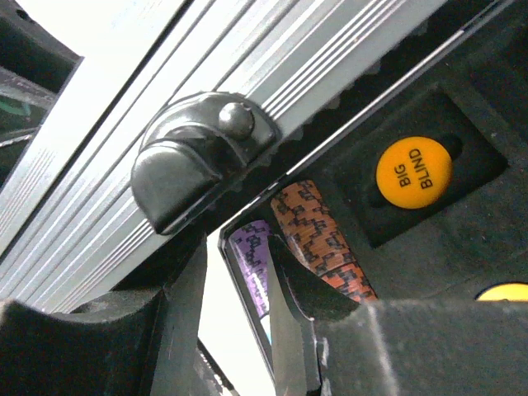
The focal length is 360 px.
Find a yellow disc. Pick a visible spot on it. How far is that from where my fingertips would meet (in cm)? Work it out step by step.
Where the fingertips would meet: pixel (235, 241), depth ≈ 14.9 cm
Yellow disc: pixel (413, 169), depth ≈ 23.5 cm
Ahead = object depth - fingertip depth = 23.5 - 14.9 = 8.6 cm
Right of the fingertips ≈ 11.4 cm
Down from the fingertips ≈ -3.6 cm
Distance = √(ahead² + right² + down²) = √(8.6² + 11.4² + (-3.6)²) = 14.7 cm
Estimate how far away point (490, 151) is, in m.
0.203
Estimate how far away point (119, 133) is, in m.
0.087
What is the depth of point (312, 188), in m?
0.262
